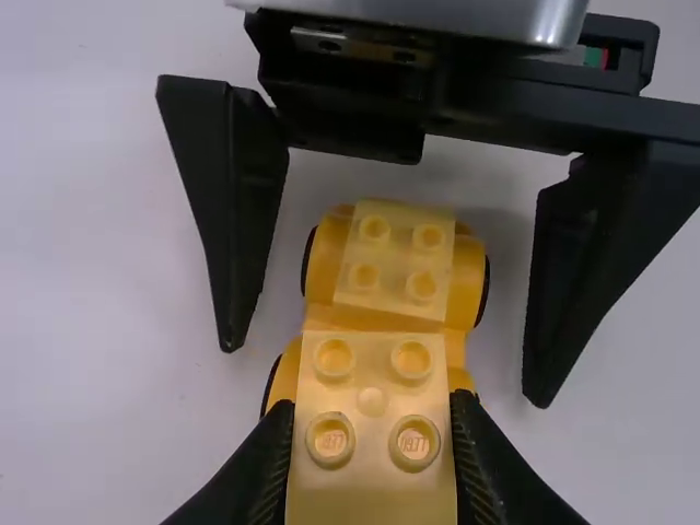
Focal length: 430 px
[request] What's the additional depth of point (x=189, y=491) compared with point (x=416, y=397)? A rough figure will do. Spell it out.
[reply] forty-two millimetres
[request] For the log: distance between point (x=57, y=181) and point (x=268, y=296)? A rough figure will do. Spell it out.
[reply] one hundred thirteen millimetres
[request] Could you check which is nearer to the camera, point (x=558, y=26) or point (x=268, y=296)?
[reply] point (x=558, y=26)
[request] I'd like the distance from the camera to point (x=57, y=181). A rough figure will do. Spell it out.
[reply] one hundred eighty-six millimetres
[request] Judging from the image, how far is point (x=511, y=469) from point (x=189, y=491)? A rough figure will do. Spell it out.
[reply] one hundred nine millimetres
